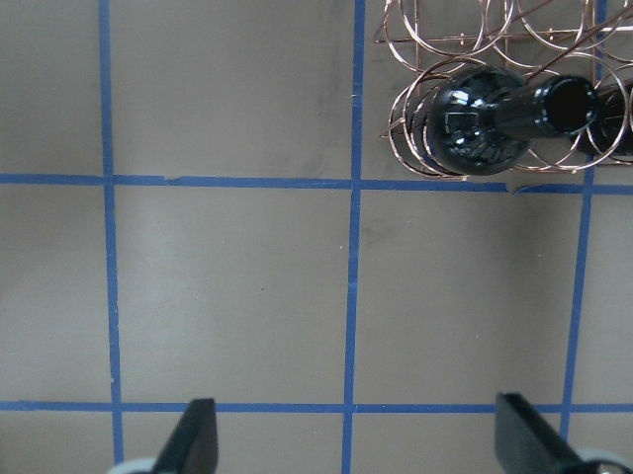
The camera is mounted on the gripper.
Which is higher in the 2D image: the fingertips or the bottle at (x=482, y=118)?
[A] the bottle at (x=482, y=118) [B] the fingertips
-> [A]
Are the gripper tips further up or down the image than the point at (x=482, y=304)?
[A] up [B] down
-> [B]
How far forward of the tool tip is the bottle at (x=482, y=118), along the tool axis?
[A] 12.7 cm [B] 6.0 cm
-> [A]
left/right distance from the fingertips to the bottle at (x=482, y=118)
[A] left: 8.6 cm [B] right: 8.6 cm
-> [B]
